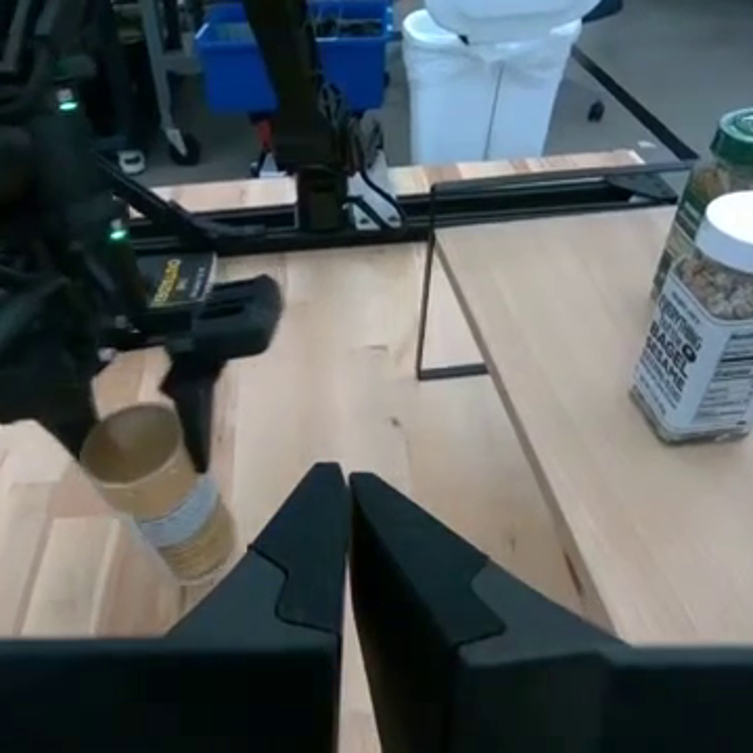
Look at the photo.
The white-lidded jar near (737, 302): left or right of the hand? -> Right
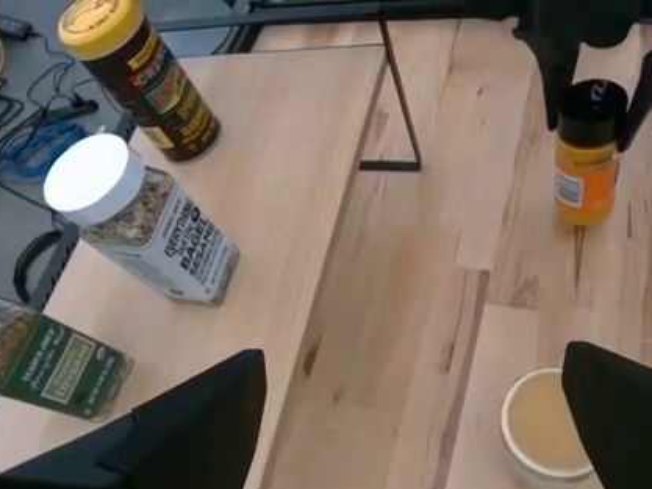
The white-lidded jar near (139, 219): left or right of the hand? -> Left
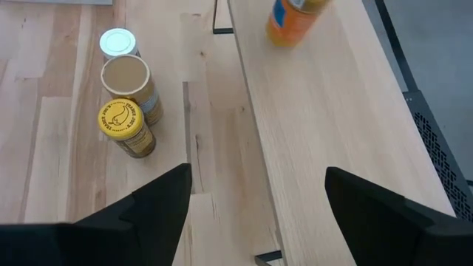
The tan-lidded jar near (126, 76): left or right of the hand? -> Left
